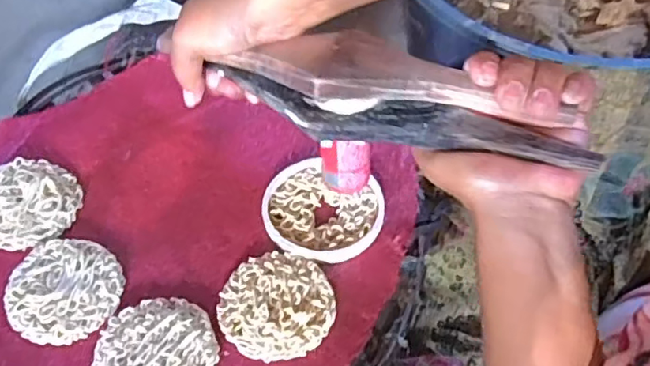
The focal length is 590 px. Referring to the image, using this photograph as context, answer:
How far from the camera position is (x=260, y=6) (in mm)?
362

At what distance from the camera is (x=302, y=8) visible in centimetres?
36.6

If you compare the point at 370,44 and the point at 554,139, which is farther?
the point at 370,44

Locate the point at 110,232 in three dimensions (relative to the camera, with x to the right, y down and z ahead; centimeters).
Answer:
(-15.9, 3.6, 43.1)

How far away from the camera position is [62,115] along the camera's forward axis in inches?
19.54

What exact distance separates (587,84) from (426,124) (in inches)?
3.44

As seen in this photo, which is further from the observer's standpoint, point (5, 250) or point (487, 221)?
point (5, 250)

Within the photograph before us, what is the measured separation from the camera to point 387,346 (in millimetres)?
382

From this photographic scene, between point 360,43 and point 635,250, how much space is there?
262 mm

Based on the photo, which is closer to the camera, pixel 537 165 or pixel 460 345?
pixel 537 165

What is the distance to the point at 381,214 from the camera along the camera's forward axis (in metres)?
0.43

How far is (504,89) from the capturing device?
13.19 inches

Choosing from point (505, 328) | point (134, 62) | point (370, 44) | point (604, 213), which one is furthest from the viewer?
point (134, 62)

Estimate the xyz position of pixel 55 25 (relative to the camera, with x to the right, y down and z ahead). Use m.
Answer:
(-0.310, -0.180, 0.668)

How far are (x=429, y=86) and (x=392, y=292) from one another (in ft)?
0.47

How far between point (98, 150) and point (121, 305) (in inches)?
5.50

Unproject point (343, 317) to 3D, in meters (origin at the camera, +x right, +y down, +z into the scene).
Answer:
(0.012, 0.090, 0.396)

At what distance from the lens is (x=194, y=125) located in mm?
484

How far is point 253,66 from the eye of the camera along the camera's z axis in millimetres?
383

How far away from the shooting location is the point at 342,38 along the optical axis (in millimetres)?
382

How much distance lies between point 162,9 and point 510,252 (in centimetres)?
34.5

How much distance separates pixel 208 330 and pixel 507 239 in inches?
7.63

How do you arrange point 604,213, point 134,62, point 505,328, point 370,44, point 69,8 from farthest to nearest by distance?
point 69,8 > point 134,62 > point 604,213 > point 370,44 > point 505,328
